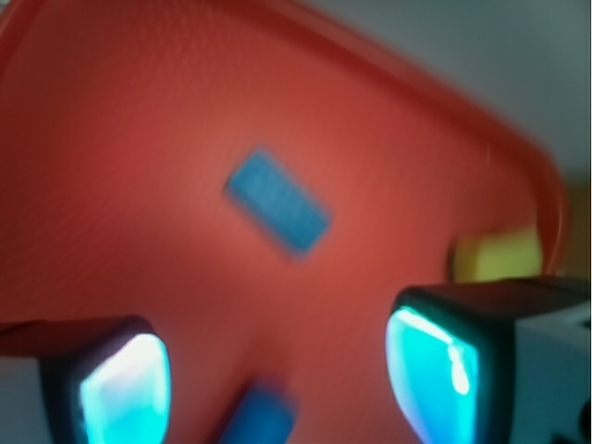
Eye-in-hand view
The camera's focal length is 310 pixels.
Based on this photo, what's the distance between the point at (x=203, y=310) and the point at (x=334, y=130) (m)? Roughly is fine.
0.13 m
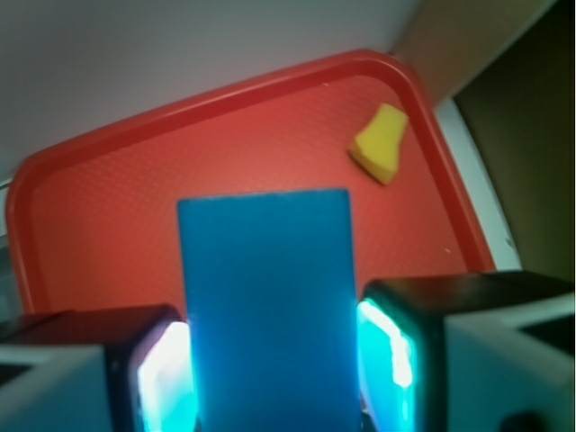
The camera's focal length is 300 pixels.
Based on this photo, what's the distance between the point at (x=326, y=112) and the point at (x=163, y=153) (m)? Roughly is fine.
0.15 m
